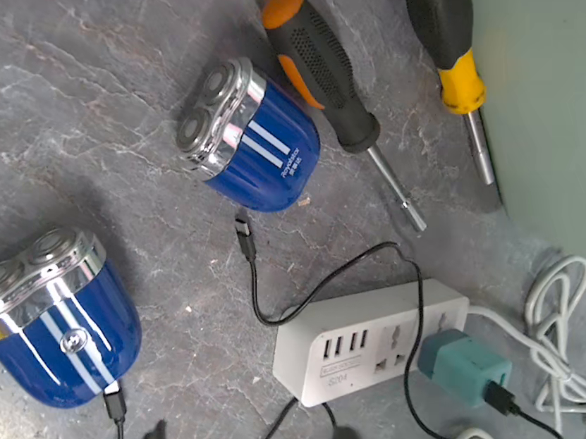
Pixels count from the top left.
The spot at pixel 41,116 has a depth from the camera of 18 cm.
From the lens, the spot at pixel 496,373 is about 34 cm away.
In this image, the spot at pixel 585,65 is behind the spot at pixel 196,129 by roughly 6 cm.
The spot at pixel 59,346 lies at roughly 18 cm from the camera.
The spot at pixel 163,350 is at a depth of 25 cm.
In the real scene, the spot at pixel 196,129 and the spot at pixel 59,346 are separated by 10 cm, point to point.
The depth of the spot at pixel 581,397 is 59 cm.
